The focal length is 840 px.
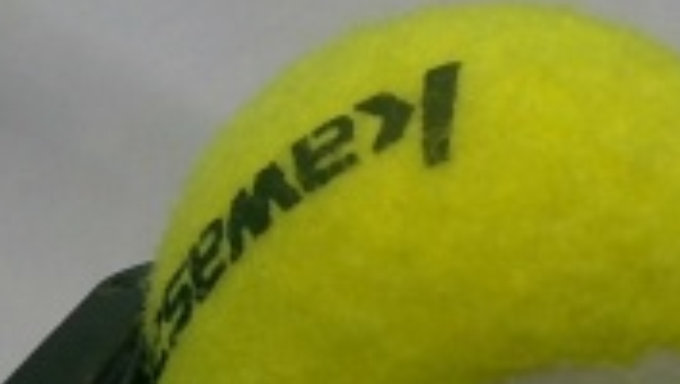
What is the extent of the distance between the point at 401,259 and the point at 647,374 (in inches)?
0.59

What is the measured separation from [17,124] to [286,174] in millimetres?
196

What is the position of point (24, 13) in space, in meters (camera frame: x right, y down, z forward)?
(-0.096, -0.054, 0.273)

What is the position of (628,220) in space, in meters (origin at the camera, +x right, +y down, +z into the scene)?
(0.016, 0.002, 0.046)

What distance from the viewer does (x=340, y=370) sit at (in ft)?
0.15

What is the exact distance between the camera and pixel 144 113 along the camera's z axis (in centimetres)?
23.1

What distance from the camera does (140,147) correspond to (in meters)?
0.22

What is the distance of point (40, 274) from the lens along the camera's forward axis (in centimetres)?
18.8

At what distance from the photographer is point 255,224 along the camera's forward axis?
52 mm

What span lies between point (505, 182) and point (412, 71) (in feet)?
0.04

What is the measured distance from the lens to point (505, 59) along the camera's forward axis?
5.4 cm

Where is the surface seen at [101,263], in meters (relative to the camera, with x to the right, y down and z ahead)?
(-0.053, 0.016, 0.190)

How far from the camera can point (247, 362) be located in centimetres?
5.1

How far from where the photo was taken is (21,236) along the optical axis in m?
0.20

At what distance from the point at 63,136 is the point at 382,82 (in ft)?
0.61

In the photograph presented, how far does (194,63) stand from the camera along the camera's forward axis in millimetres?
249
